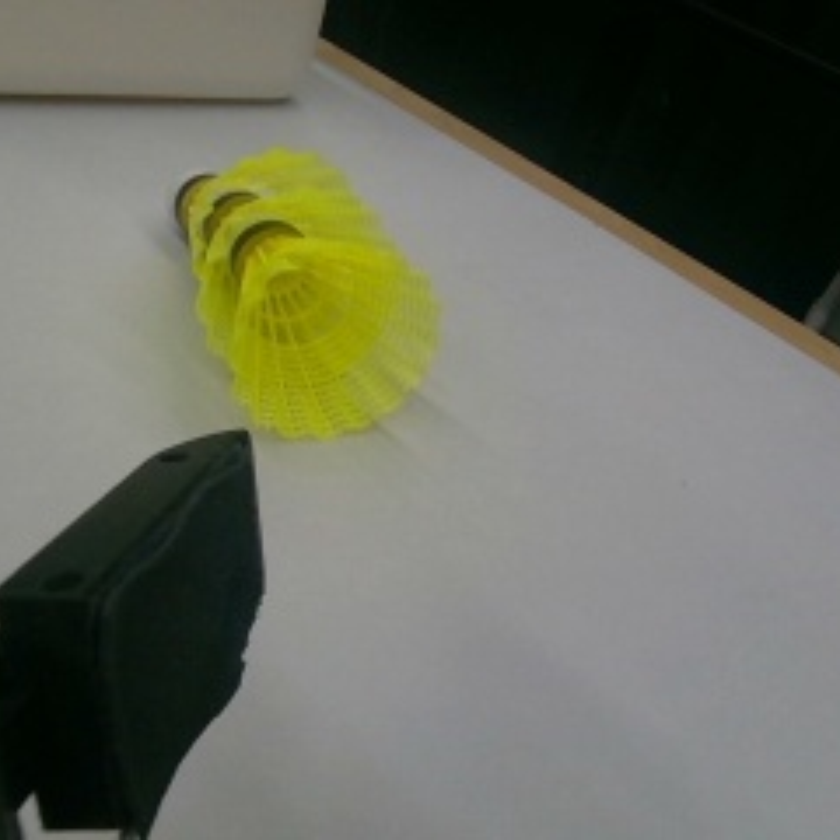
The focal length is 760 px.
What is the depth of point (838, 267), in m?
1.603
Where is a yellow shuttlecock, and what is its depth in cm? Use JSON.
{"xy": [316, 306], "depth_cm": 23.8}
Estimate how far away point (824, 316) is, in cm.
165.3
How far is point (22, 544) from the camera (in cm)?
17.3
